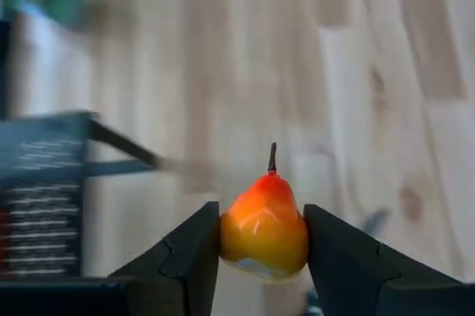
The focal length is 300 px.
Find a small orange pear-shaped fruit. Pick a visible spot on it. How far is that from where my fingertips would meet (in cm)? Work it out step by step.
Where the fingertips would meet: at (264, 223), depth: about 11.0 cm
Small orange pear-shaped fruit: at (264, 240), depth: about 8.8 cm
Ahead = object depth - fingertip depth = 8.8 - 11.0 = -2.2 cm
Right of the fingertips: about -0.2 cm
Down from the fingertips: about 0.1 cm
Straight-line distance = sqrt(ahead^2 + right^2 + down^2) = sqrt((-2.2)^2 + (-0.2)^2 + 0.1^2) = 2.2 cm
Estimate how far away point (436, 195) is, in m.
0.286
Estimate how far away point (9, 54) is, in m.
0.400
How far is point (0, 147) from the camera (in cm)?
21.2
